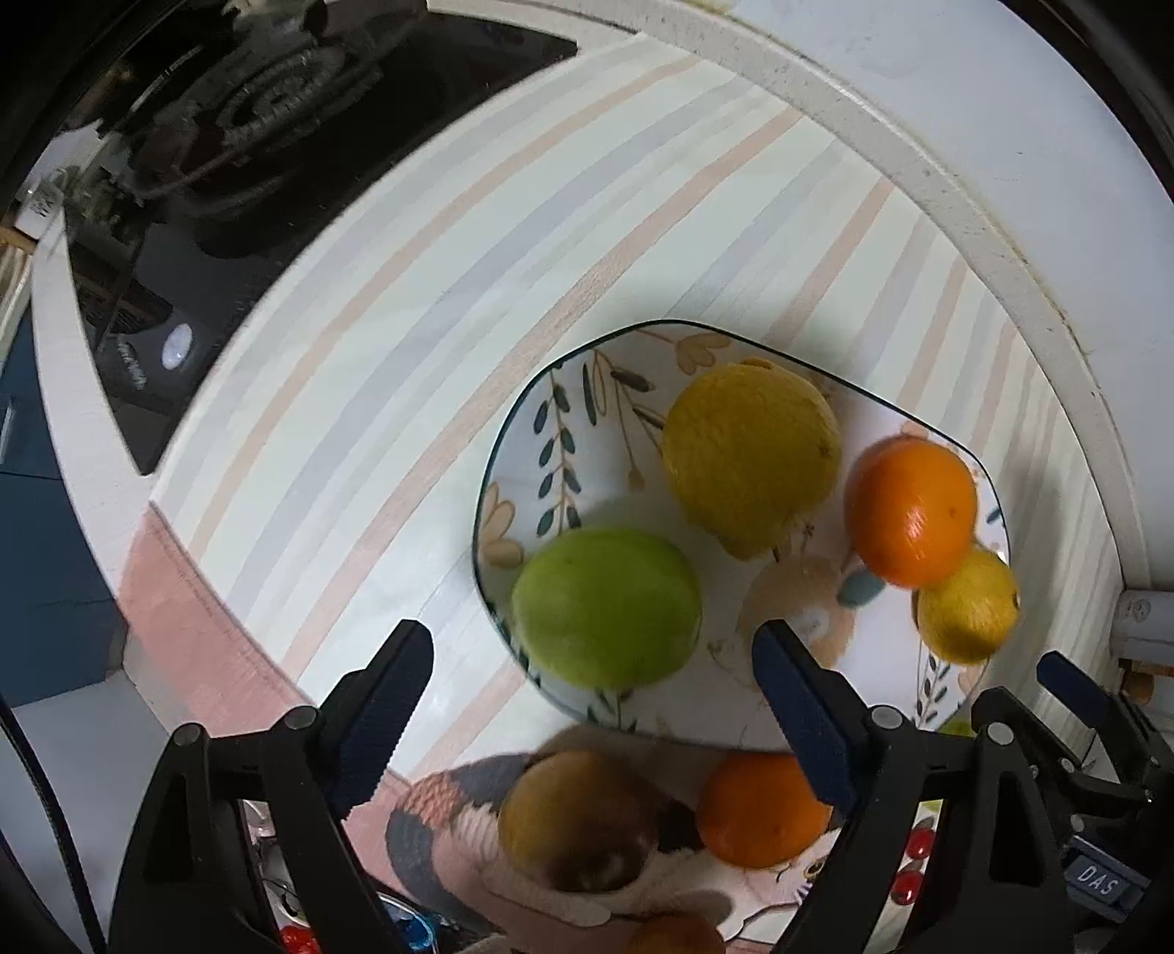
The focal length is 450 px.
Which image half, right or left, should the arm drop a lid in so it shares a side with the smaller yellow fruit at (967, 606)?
right

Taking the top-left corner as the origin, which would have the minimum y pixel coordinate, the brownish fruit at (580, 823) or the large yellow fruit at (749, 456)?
the large yellow fruit

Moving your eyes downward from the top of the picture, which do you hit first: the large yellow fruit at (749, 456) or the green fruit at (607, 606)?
the large yellow fruit

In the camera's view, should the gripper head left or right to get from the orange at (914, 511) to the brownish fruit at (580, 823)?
left

